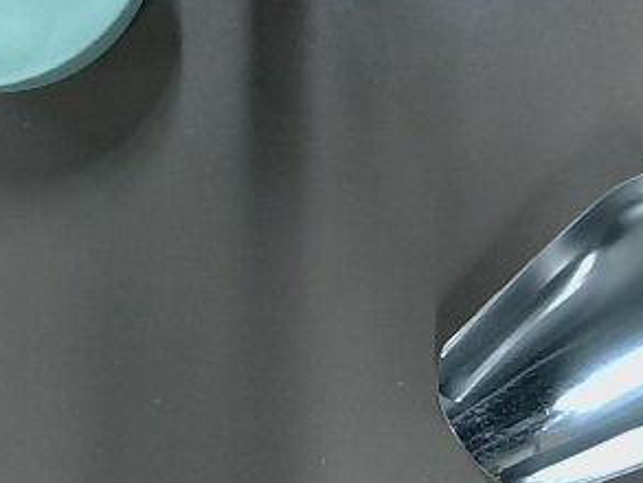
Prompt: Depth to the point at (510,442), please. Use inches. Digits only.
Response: 15.3

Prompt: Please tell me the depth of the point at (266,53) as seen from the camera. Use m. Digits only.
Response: 0.430

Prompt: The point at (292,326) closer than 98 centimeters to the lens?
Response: Yes.

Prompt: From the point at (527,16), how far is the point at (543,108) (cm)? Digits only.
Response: 3.9

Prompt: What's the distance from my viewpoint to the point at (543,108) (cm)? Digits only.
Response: 41.9

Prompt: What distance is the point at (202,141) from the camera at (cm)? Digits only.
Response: 42.6

